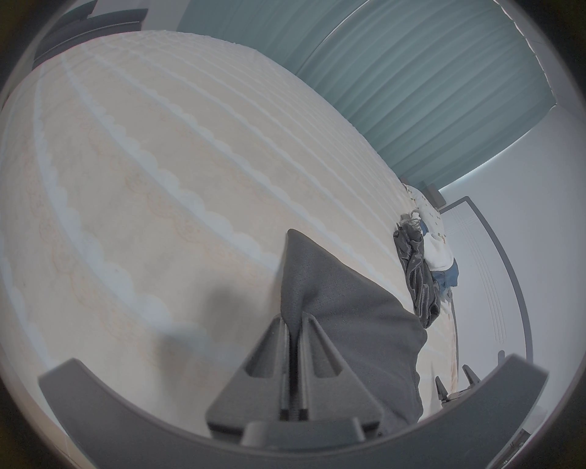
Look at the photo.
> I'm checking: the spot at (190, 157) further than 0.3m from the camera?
No.
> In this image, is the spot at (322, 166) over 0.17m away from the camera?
Yes.
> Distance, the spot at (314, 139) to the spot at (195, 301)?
0.354m.
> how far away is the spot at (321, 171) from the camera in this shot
0.258m.
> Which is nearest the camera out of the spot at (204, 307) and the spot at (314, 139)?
The spot at (204, 307).
